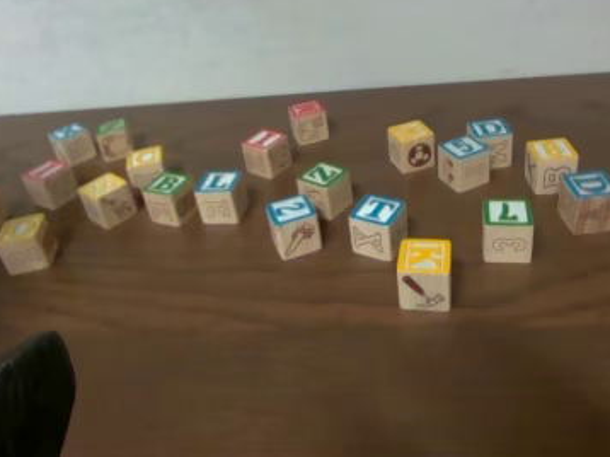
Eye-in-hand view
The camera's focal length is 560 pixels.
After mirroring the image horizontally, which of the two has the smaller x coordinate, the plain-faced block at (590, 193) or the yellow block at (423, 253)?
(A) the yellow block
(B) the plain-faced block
B
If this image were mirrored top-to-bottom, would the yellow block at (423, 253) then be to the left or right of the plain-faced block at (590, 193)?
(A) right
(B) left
B
